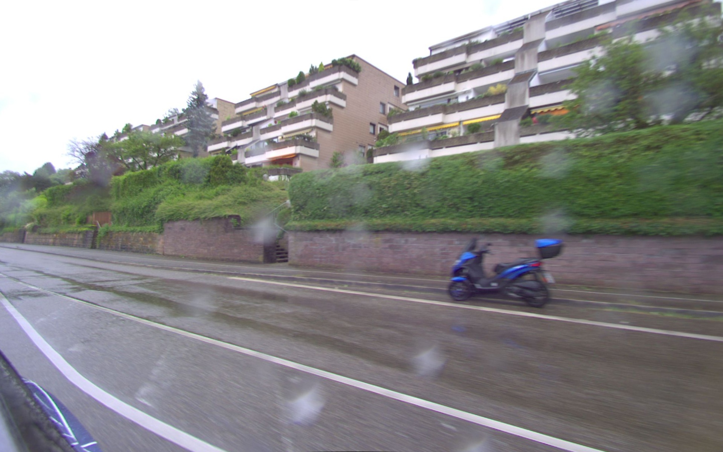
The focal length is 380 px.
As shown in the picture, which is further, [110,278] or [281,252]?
[281,252]

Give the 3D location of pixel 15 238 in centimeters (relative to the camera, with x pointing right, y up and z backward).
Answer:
(-4613, -188, -5089)

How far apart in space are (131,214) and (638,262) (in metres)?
28.9

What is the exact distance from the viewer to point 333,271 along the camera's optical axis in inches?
495

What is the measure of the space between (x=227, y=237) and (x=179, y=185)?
8.41 metres

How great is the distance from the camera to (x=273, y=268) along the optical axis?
45.6 feet

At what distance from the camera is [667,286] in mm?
8626

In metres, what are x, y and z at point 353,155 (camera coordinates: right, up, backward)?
(-0.26, 6.59, -36.78)

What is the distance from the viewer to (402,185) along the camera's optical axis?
1217 cm

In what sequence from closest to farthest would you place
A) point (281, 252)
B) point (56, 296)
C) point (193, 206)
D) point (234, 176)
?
1. point (56, 296)
2. point (281, 252)
3. point (193, 206)
4. point (234, 176)

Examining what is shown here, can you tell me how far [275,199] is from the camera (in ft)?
70.2

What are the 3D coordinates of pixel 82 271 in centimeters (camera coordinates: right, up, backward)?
(-1101, -180, -1512)

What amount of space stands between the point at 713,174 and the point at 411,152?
18.0 m

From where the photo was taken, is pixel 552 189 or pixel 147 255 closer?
pixel 552 189

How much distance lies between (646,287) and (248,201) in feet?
55.7

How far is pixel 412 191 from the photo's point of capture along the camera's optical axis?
39.4 feet

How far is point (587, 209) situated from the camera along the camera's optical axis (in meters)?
9.31

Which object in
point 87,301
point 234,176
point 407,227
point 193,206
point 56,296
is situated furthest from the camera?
point 234,176

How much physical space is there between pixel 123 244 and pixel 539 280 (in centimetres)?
2713

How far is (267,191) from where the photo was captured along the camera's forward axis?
22.1 metres

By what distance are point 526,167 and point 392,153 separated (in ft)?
55.4

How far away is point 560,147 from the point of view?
9789 millimetres

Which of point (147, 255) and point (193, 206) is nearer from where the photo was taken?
point (193, 206)
